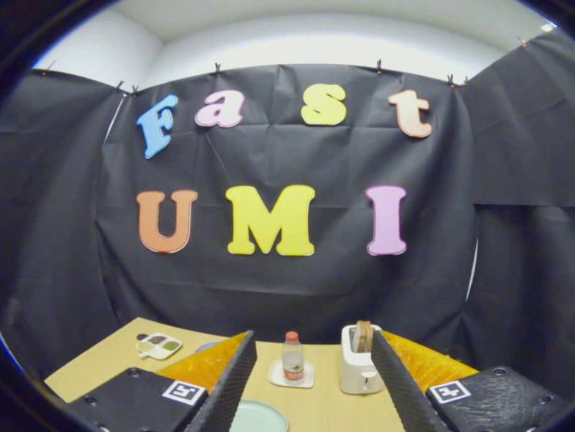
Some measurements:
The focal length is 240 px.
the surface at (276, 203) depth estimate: 91.6 cm
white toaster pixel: (359, 367)
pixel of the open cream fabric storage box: not in frame
